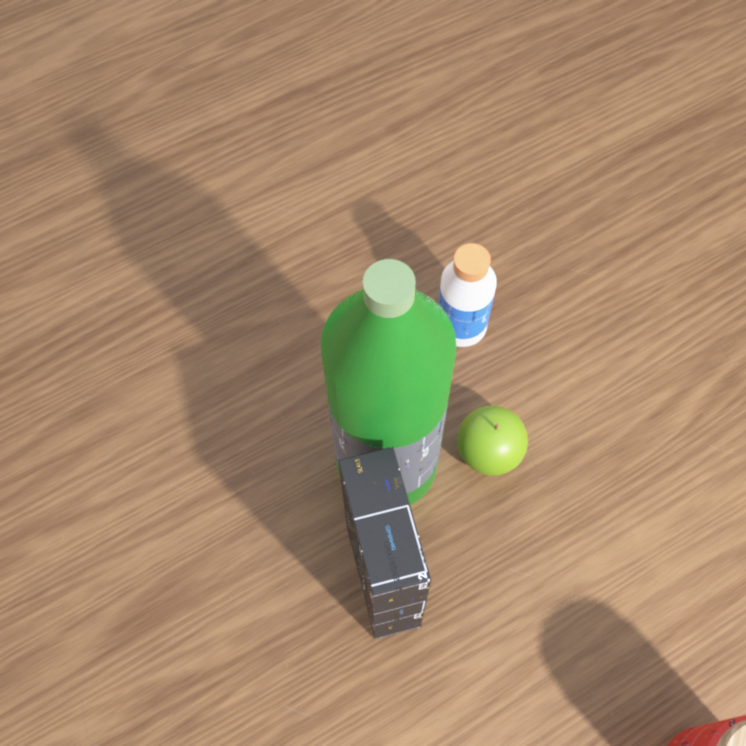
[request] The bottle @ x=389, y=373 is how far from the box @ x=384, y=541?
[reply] 11.4 centimeters
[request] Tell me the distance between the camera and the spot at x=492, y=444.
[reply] 75.9 centimeters
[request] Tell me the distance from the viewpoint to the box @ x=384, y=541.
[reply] 59.6 centimeters
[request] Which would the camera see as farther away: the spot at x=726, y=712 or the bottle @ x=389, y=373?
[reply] the spot at x=726, y=712
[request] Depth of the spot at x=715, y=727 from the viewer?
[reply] 62.2 centimeters
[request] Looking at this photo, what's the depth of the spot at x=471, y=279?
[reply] 76.2 centimeters
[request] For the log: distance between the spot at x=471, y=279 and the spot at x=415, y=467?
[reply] 16.8 centimeters
